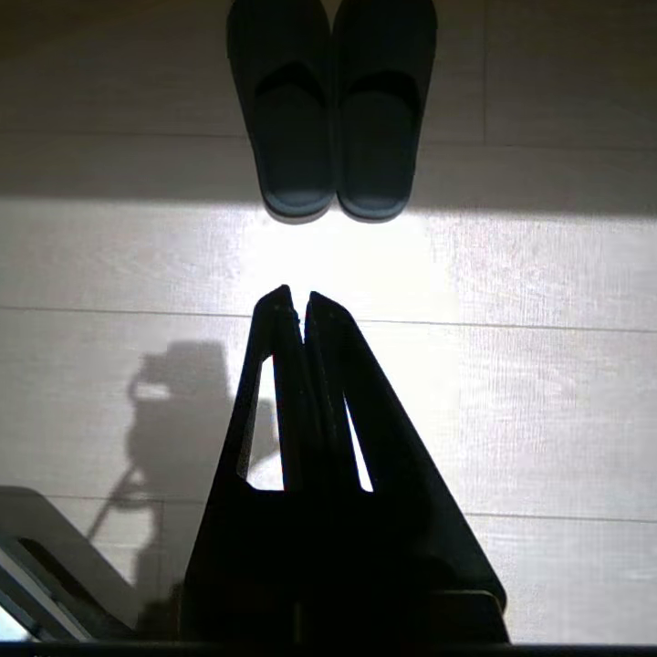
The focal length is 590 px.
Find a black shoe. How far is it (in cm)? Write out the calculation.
Pixel: (386, 28)
Edge pixels: (337, 109), (423, 109)
Size in pixels = 423 - 337 = 86 px
Physical size: about 8.9 cm
Depth = focal length * physical size / size in pixels = 590 * 8.9 / 86 = 61.1 cm
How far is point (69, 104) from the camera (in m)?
0.64
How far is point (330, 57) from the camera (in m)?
0.63
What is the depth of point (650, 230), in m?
0.62
